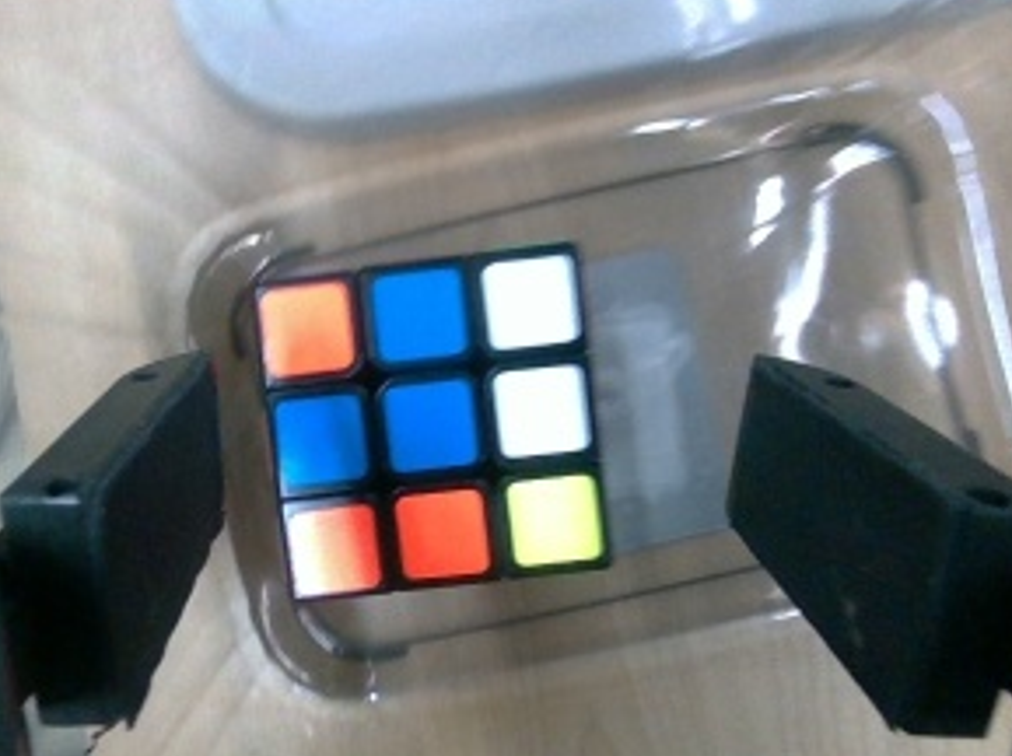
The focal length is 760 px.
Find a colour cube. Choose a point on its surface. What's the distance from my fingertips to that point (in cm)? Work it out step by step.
Where the fingertips would meet: pixel (461, 411), depth ≈ 11.2 cm
Colour cube: pixel (425, 355), depth ≈ 13.1 cm
Ahead = object depth - fingertip depth = 13.1 - 11.2 = 1.9 cm
Right of the fingertips ≈ -0.5 cm
Down from the fingertips ≈ -0.9 cm
Distance = √(ahead² + right² + down²) = √(1.9² + (-0.5)² + (-0.9)²) = 2.2 cm
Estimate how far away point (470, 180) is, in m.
0.188
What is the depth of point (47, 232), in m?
0.192
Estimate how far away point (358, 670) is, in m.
0.191
